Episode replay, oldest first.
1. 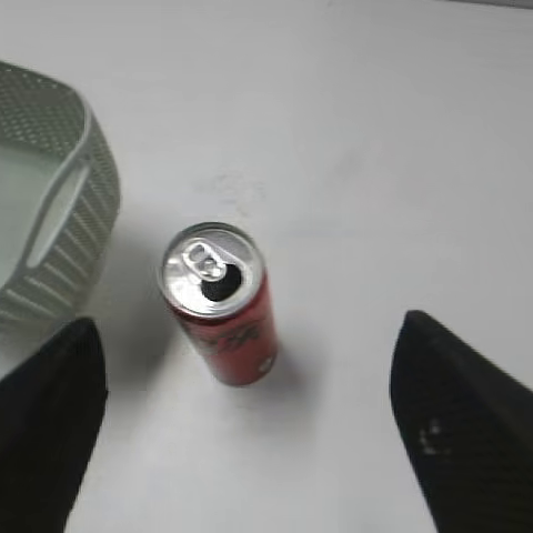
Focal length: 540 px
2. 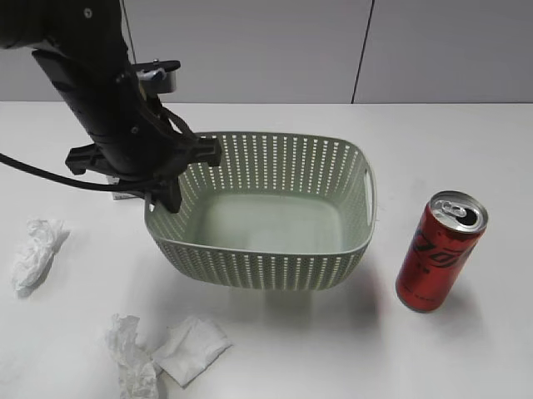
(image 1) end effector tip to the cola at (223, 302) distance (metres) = 0.14
